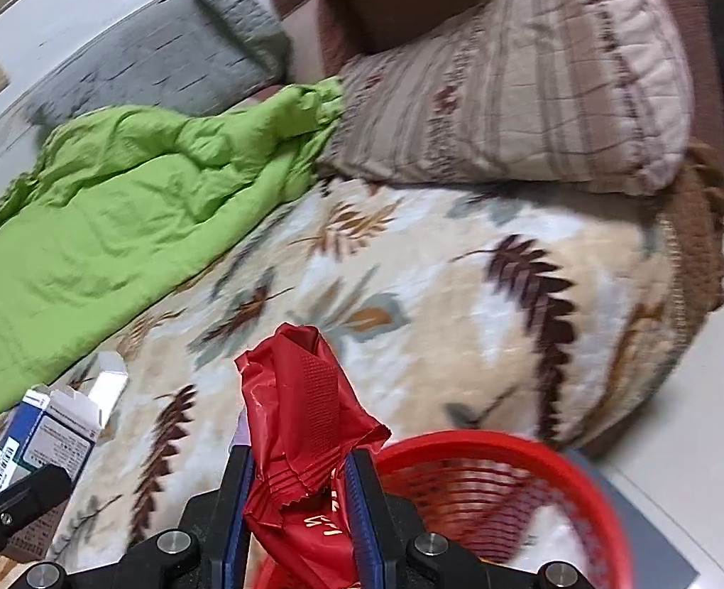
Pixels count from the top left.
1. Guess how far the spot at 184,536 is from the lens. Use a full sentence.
The spot at 184,536 has a depth from the camera of 6.9 centimeters.
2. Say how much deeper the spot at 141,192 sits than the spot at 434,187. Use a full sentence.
The additional distance from the camera to the spot at 141,192, beyond the spot at 434,187, is 25.3 centimeters.
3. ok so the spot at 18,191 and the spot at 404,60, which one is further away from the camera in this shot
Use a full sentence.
As for the spot at 18,191 and the spot at 404,60, the farther away is the spot at 18,191.
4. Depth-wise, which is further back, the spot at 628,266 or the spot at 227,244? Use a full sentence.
Seen from the camera, of the spot at 628,266 and the spot at 227,244 the further one is the spot at 227,244.
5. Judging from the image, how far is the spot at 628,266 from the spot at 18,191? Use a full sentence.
distance from the spot at 628,266 to the spot at 18,191 is roughly 122.7 centimeters
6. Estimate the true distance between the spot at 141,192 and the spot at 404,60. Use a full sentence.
The segment joining the spot at 141,192 and the spot at 404,60 has a length of 57.3 centimeters.
